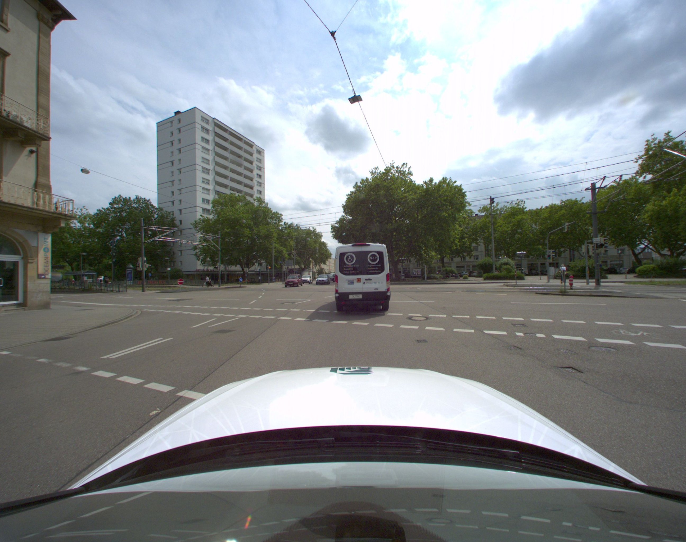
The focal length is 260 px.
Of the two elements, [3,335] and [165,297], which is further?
[165,297]

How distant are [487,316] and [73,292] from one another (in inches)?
1825

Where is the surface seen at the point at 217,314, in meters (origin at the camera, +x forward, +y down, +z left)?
(10.56, 1.83, 5.34)

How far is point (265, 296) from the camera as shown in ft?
60.9

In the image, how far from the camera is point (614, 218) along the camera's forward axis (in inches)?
1861

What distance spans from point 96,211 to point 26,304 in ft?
230

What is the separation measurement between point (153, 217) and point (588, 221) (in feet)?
332

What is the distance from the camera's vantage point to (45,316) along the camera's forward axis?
10913 millimetres

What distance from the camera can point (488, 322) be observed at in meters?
7.04

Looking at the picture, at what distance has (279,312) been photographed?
1024 cm

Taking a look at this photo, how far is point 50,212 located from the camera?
12450 mm

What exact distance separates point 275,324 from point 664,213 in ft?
162

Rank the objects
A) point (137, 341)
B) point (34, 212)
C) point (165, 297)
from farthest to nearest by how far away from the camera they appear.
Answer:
point (165, 297), point (34, 212), point (137, 341)

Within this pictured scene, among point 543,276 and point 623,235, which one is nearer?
point 543,276

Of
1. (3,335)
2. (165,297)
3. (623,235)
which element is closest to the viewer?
(3,335)

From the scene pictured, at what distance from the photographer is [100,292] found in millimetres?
29895

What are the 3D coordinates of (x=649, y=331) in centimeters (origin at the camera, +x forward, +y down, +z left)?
(570, 135, -671)

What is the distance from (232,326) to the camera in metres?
7.68

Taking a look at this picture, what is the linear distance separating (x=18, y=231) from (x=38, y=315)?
4.20 metres

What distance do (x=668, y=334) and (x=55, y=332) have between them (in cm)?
1620

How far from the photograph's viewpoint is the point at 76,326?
884 centimetres

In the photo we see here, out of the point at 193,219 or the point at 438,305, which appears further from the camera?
the point at 193,219

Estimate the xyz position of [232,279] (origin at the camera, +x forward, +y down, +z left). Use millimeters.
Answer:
(76473, 3088, 34383)
